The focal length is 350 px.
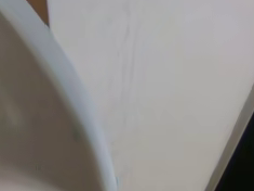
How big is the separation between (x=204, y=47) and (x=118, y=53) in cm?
14.5

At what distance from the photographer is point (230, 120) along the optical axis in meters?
0.612

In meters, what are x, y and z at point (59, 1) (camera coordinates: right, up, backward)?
(-0.108, 0.149, -0.563)

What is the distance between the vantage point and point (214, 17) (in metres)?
0.494

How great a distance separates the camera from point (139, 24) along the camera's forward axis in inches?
21.29

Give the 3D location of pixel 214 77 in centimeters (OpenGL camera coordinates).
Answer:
(13.8, 2.8, -56.3)

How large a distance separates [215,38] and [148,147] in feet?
0.999

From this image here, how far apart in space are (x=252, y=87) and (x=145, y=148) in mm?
277

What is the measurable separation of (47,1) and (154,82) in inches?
8.79

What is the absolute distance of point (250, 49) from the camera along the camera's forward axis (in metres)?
0.510

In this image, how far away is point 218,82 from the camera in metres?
0.567

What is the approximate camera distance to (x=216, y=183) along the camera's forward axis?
74.5 centimetres

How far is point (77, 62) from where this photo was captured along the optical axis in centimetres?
64.2

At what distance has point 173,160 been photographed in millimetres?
739

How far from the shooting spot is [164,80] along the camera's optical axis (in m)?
0.600

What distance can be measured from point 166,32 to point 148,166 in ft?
1.163

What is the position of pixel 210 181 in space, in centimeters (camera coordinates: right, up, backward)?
(17.6, -18.3, -74.7)
